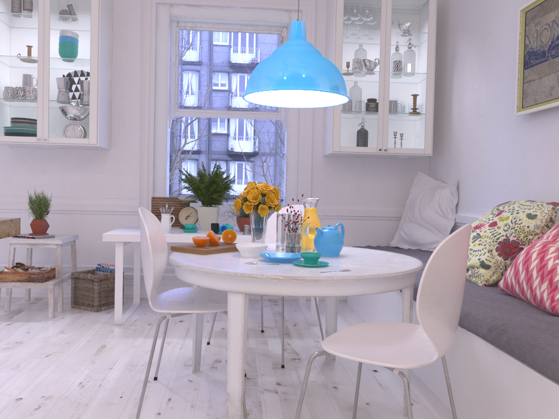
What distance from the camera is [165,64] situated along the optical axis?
4.48m

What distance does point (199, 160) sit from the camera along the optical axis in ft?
25.6

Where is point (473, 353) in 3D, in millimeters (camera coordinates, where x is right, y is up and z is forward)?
(759, -564, 2087)

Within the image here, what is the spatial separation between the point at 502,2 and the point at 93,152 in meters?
3.27

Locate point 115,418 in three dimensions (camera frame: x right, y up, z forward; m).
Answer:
(-0.66, -0.84, 2.14)

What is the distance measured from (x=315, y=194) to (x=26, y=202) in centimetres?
241

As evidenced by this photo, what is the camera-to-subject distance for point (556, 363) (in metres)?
1.54

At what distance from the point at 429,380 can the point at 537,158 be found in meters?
1.40

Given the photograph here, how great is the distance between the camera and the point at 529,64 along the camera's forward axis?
2.96 meters

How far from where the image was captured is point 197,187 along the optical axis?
3890 millimetres

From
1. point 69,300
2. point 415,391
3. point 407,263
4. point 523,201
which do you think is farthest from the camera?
point 69,300

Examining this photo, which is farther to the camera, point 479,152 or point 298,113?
point 298,113

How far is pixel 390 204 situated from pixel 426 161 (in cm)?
49

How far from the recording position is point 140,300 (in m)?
4.34

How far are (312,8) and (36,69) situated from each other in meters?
2.28

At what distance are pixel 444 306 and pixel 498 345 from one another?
474 millimetres

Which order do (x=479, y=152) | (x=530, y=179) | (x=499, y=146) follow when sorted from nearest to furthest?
1. (x=530, y=179)
2. (x=499, y=146)
3. (x=479, y=152)

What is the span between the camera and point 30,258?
4.20 metres

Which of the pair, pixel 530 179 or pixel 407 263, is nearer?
pixel 407 263

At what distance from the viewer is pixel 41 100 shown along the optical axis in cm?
400

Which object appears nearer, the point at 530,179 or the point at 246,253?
the point at 246,253

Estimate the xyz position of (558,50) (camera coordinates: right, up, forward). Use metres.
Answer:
(1.42, 0.81, 2.71)

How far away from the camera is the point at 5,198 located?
4.38 m
